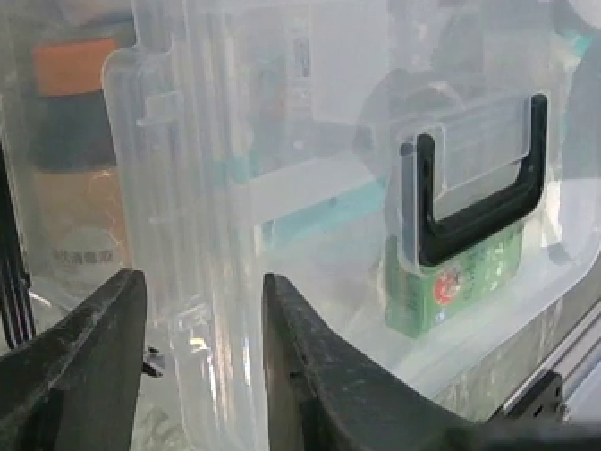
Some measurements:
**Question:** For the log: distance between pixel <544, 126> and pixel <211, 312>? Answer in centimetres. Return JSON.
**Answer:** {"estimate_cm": 15.4}

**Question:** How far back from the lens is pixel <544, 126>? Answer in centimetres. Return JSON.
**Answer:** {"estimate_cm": 25.3}

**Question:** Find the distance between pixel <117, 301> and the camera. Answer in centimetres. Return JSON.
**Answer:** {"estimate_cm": 11.7}

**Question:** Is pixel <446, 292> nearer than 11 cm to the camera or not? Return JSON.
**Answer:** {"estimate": false}

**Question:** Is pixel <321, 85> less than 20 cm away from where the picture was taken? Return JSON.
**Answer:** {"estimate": true}

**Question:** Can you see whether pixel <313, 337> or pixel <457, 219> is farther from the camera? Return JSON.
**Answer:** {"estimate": "pixel <457, 219>"}

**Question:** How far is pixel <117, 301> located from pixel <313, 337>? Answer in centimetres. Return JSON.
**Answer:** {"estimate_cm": 3.6}

